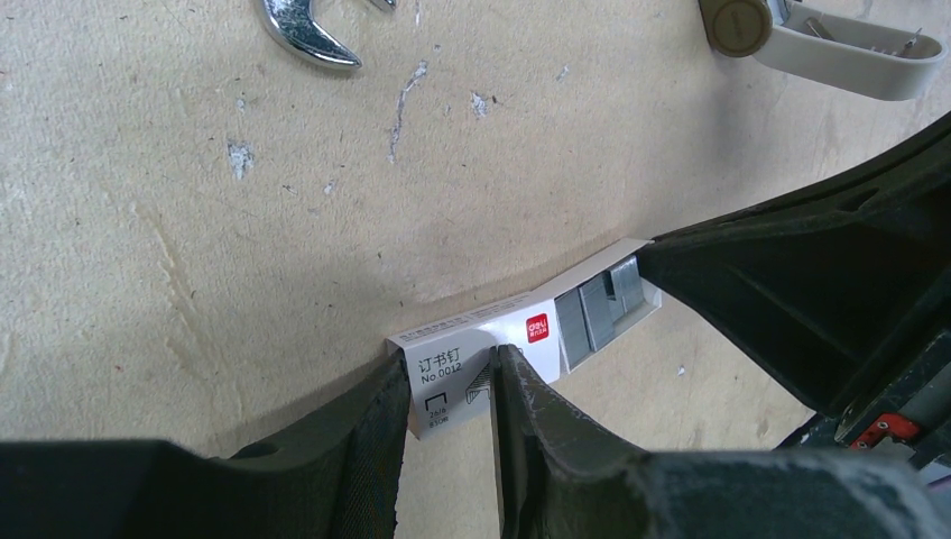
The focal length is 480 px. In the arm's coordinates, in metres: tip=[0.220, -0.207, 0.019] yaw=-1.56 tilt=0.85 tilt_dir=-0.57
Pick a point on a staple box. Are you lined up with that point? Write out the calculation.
Staple box: at (483, 331)
Going straight down, the gripper lands at: (457, 355)
Offset right in the image ≈ 0.007 m
Offset up in the image ≈ 0.007 m
Image right, in the arm's axes = (cos(yaw), sin(yaw)) = (cos(-1.56), sin(-1.56)) = (0.011, -1.000)
Image up, in the arm's axes = (-sin(yaw), cos(yaw)) = (1.000, 0.011)
Move = offset right · image right + offset up · image up = 0.007 · (0.011, -1.000) + 0.007 · (1.000, 0.011) = (0.007, -0.007) m
Target = tip + move = (0.220, -0.207) + (0.007, -0.007) = (0.227, -0.214) m
Length of the move = √(0.007² + (-0.007)²) = 0.010 m
Lined up (within 0.02 m)? 0.010 < 0.02, so yes
